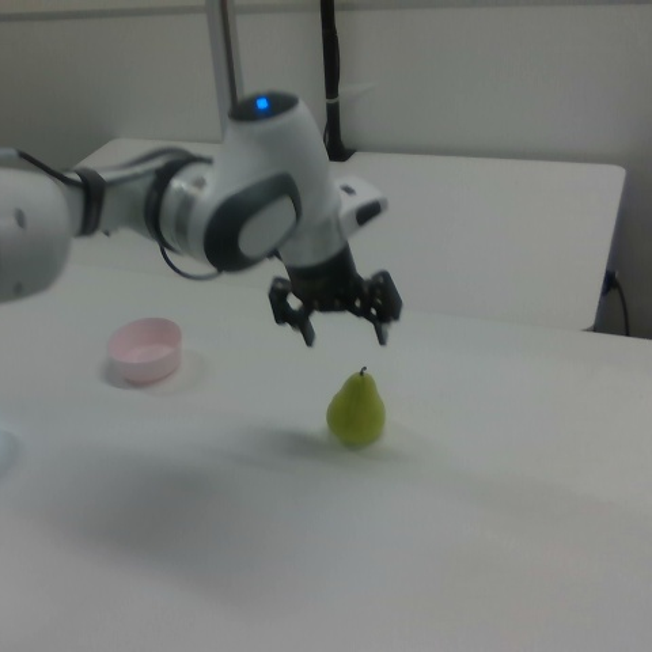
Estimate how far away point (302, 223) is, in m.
0.829
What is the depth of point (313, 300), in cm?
94.3
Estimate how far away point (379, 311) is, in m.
0.955
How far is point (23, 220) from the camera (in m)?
0.615
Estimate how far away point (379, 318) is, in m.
0.947
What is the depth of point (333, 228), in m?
0.848
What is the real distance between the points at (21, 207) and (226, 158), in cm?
22.6
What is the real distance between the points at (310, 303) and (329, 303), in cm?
2.2
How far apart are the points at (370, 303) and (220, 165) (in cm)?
28.1
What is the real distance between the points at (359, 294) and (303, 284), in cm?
7.0
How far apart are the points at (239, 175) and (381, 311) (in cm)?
28.5
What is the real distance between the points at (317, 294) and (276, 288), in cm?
7.2
